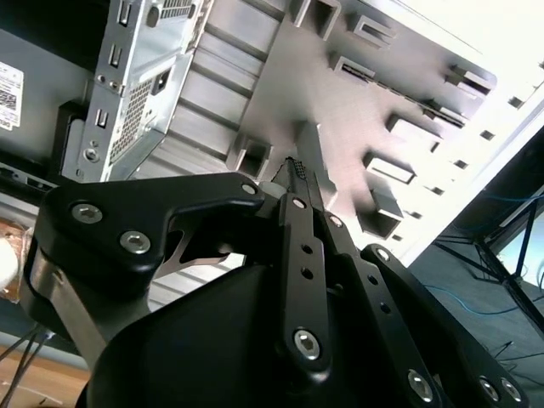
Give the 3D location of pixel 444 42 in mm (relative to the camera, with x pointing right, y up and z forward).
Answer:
(164, 150, 314)

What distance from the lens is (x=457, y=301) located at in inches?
65.68

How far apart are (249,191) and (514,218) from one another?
4.419ft

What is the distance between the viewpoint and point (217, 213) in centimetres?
10.9

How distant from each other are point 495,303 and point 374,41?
1841 millimetres

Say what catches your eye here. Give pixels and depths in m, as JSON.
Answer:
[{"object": "tray", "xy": [341, 93], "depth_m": 0.340}]

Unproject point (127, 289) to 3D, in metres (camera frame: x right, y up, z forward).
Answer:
(-0.031, -0.019, 0.073)

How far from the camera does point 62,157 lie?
0.21 meters

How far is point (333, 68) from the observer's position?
31.2cm

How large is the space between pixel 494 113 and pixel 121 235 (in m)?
0.40

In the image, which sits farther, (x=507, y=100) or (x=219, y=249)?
(x=507, y=100)

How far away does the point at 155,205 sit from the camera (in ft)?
0.29

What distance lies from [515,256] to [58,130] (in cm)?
154.0

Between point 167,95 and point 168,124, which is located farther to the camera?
point 168,124

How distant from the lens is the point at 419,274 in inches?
61.91

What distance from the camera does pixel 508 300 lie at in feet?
5.42

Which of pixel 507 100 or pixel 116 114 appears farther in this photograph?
pixel 507 100

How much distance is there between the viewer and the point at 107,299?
7.4 cm
